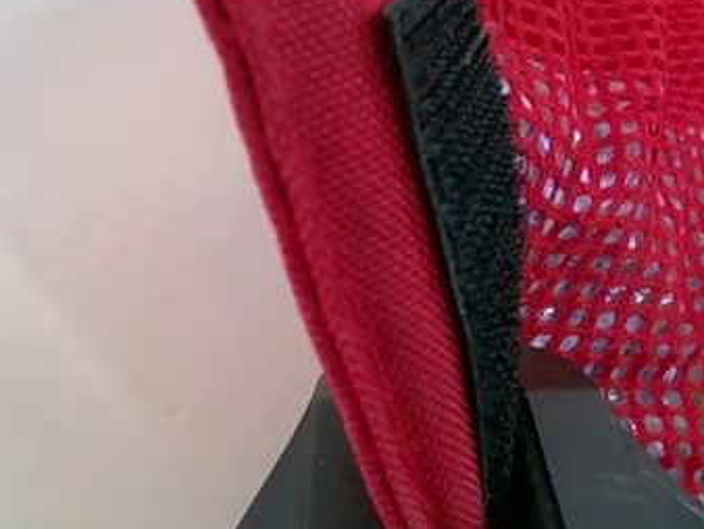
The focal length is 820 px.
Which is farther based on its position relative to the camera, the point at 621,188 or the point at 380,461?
the point at 621,188

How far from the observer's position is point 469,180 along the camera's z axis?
6.3cm

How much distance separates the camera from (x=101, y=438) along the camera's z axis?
124 millimetres

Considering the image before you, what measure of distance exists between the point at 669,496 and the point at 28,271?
104mm

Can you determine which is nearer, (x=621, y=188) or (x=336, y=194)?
(x=336, y=194)

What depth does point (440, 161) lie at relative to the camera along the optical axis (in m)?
0.061

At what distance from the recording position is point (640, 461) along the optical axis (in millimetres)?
63

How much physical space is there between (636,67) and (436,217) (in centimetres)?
7.5

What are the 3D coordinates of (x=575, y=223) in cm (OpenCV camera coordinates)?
(2.9, -0.5, 10.6)

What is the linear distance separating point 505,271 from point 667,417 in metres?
0.049

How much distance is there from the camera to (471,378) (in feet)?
0.205

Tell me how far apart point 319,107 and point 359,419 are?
0.072ft

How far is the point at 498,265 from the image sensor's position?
65 mm

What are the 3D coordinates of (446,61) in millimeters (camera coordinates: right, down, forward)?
(7, -15, 62)

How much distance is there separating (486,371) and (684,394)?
0.169 ft

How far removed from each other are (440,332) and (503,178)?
1.4cm

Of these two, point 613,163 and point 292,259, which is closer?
point 292,259

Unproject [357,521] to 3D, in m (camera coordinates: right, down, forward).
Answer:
(0.000, 0.019, 0.060)

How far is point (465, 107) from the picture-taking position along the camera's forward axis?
0.207 ft

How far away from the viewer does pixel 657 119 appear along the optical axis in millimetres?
120

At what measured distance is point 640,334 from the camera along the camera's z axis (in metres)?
0.104
